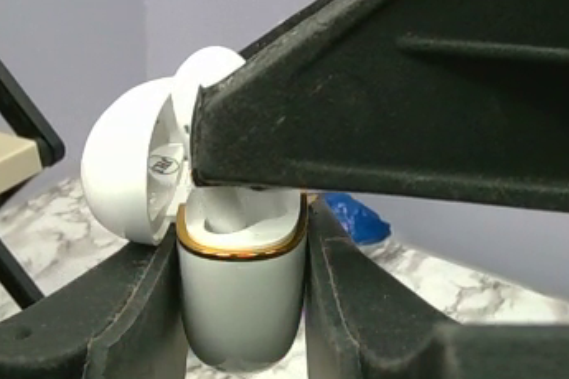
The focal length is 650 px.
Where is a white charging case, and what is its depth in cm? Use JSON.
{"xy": [241, 234], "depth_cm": 10.4}
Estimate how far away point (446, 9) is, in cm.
10.2
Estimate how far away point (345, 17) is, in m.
0.099
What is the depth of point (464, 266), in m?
0.762
